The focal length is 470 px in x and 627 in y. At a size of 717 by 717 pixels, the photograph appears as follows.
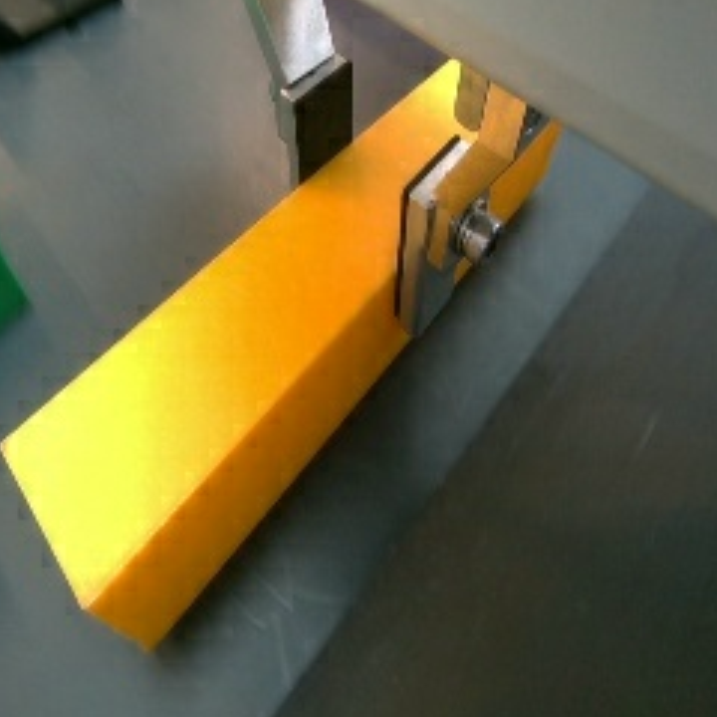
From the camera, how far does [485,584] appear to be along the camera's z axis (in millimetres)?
102

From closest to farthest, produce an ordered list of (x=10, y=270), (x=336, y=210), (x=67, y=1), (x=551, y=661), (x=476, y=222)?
(x=551, y=661) → (x=476, y=222) → (x=336, y=210) → (x=10, y=270) → (x=67, y=1)

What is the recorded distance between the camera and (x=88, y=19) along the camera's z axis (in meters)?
0.25

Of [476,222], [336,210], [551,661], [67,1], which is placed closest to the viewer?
[551,661]

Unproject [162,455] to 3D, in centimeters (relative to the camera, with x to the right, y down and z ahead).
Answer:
(-4.1, 1.5, 9.5)

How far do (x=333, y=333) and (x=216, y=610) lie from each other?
0.07 metres

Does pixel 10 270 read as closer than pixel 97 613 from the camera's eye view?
No

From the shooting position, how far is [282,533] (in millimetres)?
138

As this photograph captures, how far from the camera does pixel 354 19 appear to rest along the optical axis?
266 mm

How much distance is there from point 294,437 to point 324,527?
3.2cm

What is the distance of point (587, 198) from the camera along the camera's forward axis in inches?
8.20

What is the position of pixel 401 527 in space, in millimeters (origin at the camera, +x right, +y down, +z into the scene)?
(13, 38, 141)

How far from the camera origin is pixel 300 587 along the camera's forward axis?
13.1 cm

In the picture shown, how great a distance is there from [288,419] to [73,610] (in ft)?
0.25

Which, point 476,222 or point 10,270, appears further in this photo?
point 10,270

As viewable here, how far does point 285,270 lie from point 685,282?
0.12 m

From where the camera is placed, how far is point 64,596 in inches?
4.98

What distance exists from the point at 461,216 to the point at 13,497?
0.469 feet

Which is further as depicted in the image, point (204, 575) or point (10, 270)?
point (10, 270)

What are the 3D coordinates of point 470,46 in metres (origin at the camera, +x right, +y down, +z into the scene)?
(0.015, -0.032, 0.064)

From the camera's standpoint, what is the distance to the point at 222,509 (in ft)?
0.35

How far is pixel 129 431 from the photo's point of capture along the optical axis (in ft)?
0.32

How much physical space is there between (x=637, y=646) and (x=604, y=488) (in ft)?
0.10
